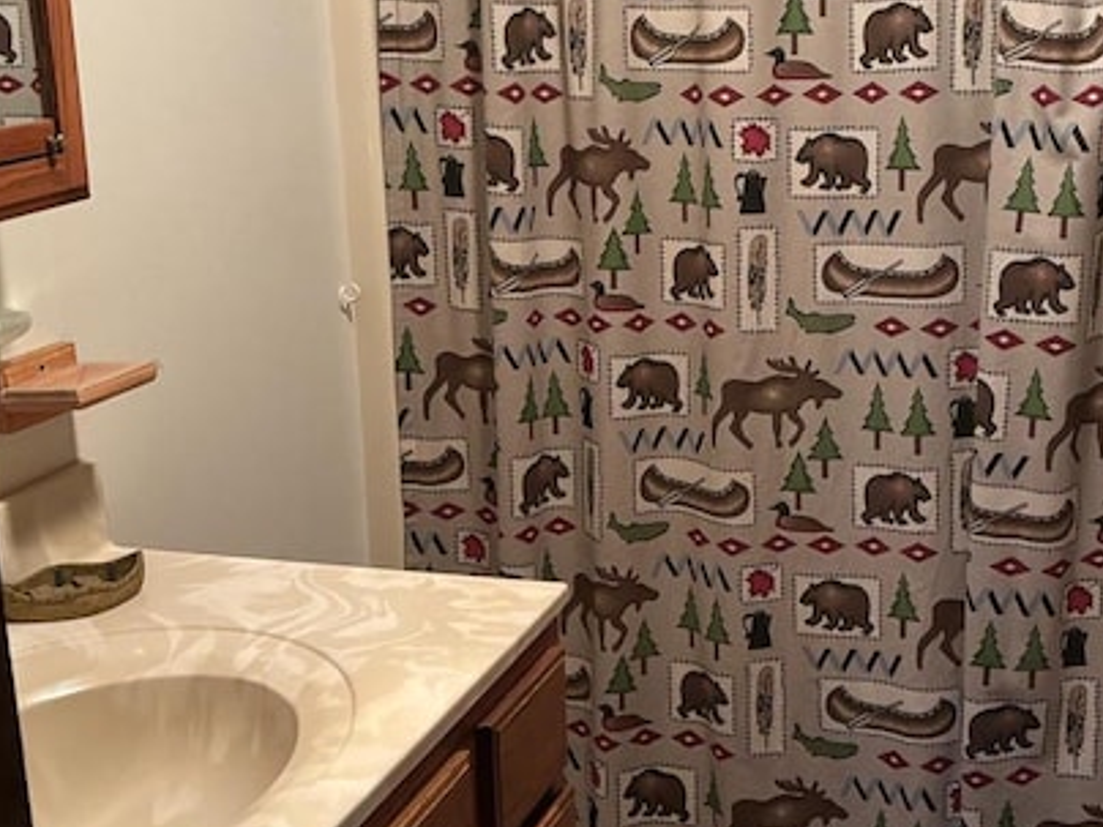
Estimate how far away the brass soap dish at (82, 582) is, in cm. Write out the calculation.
Edge pixels: (3, 602), (145, 576)
Physical span ≈ 14.5 cm
Span in pixels = √((145 − 3)² + (602 − 576)²) = 144 px
Focal length ≈ 1800 px
Distance from the camera = focal length × physical span ÷ span in pixels = 1800 × 14.5 ÷ 144 = 181.2 cm
